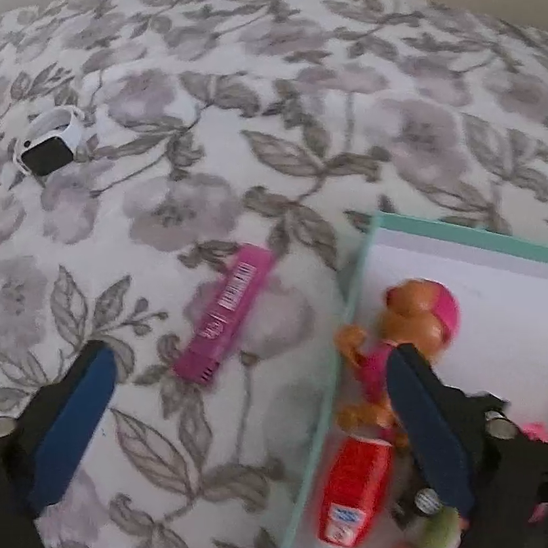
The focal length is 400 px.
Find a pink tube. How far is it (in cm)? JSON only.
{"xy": [231, 314], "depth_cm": 20.7}
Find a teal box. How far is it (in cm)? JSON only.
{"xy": [535, 261], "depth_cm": 18.5}
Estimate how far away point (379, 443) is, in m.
0.155
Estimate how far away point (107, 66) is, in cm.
34.0
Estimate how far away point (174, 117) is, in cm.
29.2
